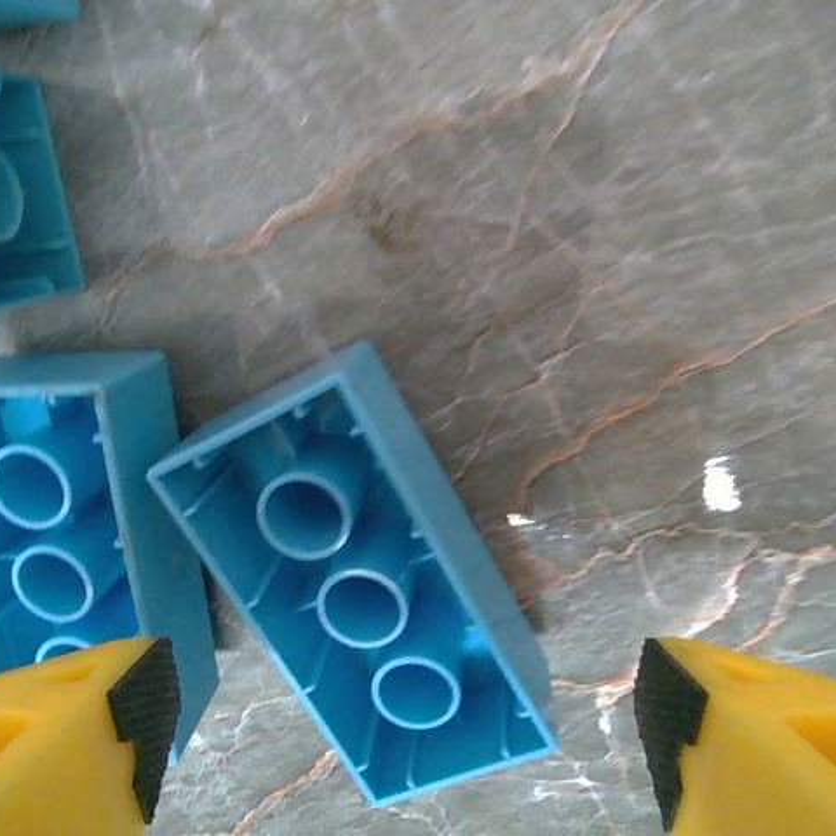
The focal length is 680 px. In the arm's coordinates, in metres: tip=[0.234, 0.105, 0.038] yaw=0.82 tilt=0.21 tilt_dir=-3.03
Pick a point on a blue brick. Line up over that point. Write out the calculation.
Blue brick: pixel (300, 547)
Going straight down, the gripper lands at: (412, 638)
Offset right in the picture ≈ -0.016 m
Offset up in the picture ≈ 0.015 m
Picture right, in the arm's axes = (cos(yaw), sin(yaw)) = (cos(0.82), sin(0.82)) = (0.682, 0.731)
Picture up, in the arm's axes = (-sin(yaw), cos(yaw)) = (-0.731, 0.682)
Move = offset right × picture right + offset up × picture up = -0.016 × (0.682, 0.731) + 0.015 × (-0.731, 0.682) = (-0.022, -0.001) m
Target = tip + move = (0.234, 0.105) + (-0.022, -0.001) = (0.212, 0.104) m
Distance to move = √((-0.022)² + (-0.001)²) = 0.022 m
Lined up to begin with (within 0.02 m)? 0.022 ≥ 0.02, so no
